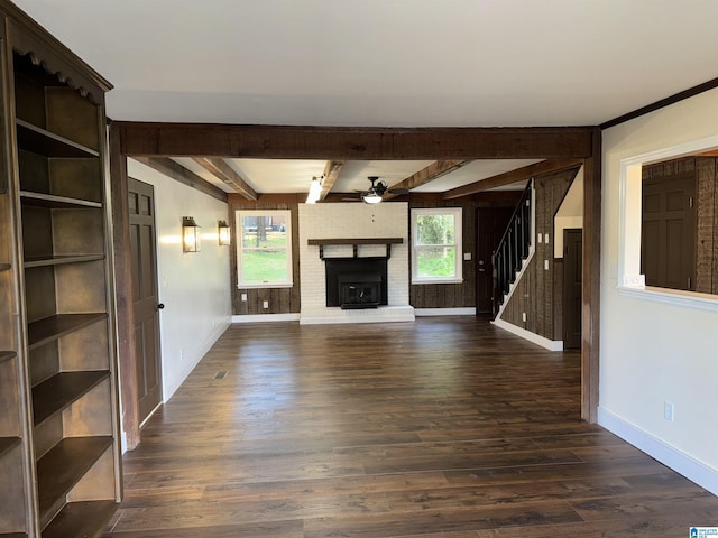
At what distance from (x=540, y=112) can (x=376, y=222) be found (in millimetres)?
5526

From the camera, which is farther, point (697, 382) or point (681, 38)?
point (697, 382)

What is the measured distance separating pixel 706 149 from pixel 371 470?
281 cm

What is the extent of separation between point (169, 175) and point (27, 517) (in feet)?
11.7

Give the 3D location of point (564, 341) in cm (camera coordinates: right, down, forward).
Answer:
(267, 94, 586)

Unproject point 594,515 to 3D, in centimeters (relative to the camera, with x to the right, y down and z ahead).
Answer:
(127, 134, 245)

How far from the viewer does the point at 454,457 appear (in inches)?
122

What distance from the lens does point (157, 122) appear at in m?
3.16

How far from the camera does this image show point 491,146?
3475 mm

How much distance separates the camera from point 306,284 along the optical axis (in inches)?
331

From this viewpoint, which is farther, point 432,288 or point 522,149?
point 432,288

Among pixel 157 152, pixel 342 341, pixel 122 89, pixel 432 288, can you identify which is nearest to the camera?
pixel 122 89

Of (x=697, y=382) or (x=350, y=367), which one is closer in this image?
(x=697, y=382)

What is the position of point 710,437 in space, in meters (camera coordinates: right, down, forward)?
(2.05, 0.98, 2.63)

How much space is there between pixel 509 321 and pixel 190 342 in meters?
4.79

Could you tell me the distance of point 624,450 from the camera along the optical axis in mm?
3186

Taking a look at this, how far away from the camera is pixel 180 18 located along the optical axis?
66.9 inches

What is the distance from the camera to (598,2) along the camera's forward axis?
5.27 feet

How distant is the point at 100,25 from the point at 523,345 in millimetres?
5860

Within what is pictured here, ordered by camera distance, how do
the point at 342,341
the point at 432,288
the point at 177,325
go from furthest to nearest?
the point at 432,288 > the point at 342,341 > the point at 177,325

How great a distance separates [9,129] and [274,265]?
23.0 feet

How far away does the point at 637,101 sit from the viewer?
113 inches

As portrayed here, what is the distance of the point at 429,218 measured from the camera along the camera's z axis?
28.8ft
